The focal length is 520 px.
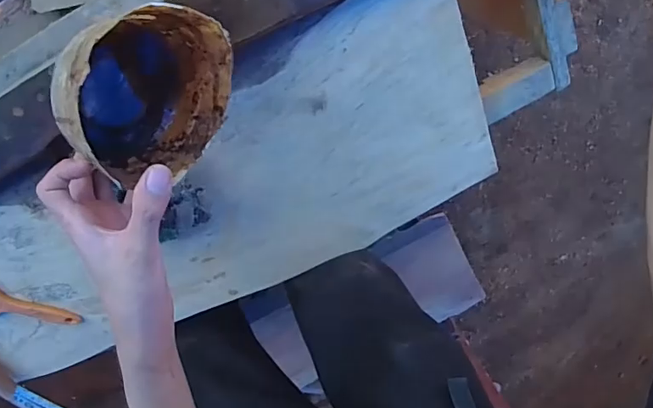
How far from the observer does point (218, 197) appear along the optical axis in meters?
0.56

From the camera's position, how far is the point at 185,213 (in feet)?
1.56

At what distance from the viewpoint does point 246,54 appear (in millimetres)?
477

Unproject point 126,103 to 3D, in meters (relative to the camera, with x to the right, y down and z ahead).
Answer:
(-0.166, -0.077, 0.402)

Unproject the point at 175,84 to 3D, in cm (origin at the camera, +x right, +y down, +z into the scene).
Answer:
(-13.5, -10.1, 43.8)

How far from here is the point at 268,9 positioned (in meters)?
0.42

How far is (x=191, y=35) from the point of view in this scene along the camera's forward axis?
36.1 centimetres

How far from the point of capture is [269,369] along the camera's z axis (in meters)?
0.65

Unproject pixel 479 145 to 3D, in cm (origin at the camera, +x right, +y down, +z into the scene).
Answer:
(18.1, -6.7, 59.6)

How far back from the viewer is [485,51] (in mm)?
1269

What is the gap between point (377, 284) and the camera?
63.8 cm

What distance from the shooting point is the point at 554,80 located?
0.60 m
